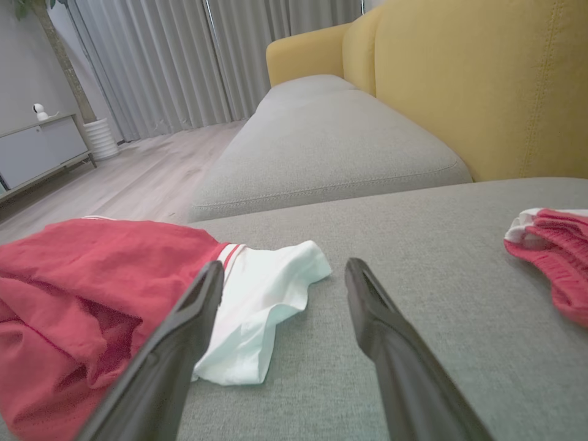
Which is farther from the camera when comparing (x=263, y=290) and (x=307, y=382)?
(x=263, y=290)

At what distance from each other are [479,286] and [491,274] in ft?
0.06

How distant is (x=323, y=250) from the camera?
0.935 ft

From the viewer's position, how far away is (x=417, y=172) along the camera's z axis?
0.54 m

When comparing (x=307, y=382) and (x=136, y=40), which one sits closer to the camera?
(x=307, y=382)

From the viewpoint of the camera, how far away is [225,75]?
11.282 feet

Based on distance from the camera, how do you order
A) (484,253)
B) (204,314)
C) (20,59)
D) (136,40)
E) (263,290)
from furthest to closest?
(136,40) → (20,59) → (484,253) → (263,290) → (204,314)

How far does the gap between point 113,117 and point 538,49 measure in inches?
166.24

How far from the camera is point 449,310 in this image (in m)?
0.20

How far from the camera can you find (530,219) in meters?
0.23

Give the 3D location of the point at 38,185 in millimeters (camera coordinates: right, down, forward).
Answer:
(-2280, -320, 2580)

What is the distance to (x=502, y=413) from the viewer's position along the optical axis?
14.2 centimetres

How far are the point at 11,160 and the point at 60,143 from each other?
20.18 inches

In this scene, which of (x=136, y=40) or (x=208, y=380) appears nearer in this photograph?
(x=208, y=380)

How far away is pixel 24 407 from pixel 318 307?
0.19m

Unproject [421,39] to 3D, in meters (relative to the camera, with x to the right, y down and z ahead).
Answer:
(0.321, -0.455, 0.802)

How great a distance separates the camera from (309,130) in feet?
2.64

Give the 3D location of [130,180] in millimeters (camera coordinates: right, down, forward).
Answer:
(-1177, -284, 2142)

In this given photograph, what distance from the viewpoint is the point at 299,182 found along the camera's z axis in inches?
22.36

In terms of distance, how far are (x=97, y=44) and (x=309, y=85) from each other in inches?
114.86

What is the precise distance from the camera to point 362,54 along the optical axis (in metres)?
1.57

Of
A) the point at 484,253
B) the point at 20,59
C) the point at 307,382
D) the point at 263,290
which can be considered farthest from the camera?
the point at 20,59

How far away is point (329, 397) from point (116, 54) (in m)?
4.24
